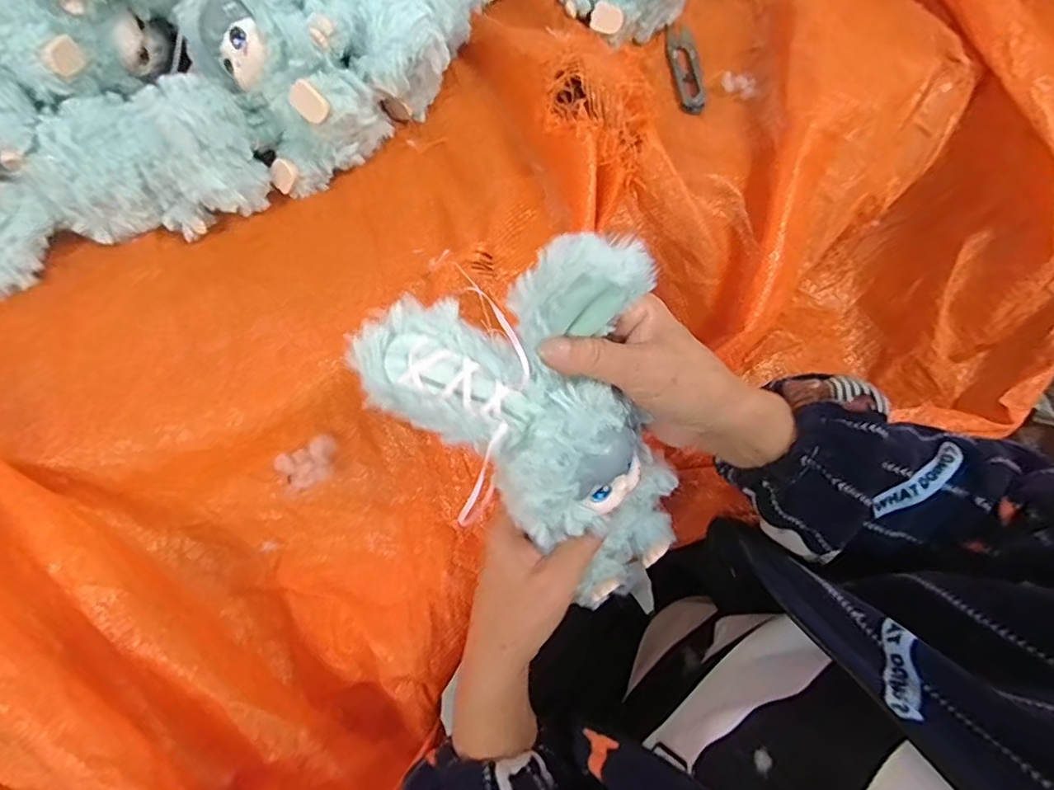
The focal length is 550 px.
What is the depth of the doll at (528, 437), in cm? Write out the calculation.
Edges: (587, 233), (587, 608)
True span ≈ 21.1 cm
Apparent span = 608 − 233 = 375 px
Depth = focal length × true span ÷ apparent span = 550 × 21.1 ÷ 375 = 30.9 cm
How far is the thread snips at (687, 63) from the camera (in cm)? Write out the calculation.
Edges: (673, 24), (697, 114)
True span ≈ 8.1 cm
Apparent span = √((697 − 673)² + (114 − 24)²) = 93 px
Depth = focal length × true span ÷ apparent span = 550 × 8.1 ÷ 93 = 47.9 cm
